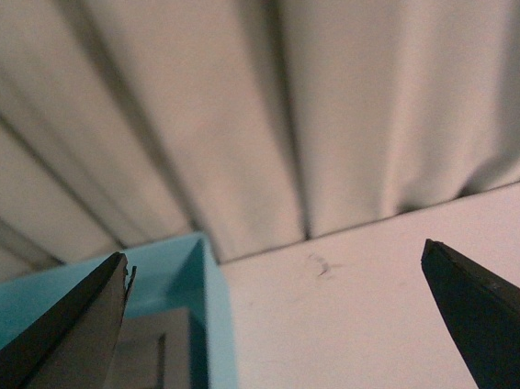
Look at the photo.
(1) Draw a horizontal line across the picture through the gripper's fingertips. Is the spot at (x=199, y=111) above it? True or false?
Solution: True
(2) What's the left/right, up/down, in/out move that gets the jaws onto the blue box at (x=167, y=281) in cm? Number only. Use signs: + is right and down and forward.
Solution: [-8.2, 25.1, 22.8]
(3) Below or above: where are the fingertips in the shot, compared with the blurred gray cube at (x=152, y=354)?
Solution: Above
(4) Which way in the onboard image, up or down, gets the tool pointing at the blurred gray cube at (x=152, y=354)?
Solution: down
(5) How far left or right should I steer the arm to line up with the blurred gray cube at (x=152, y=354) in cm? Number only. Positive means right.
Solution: -7.9
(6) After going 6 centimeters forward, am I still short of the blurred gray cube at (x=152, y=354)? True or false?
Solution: True
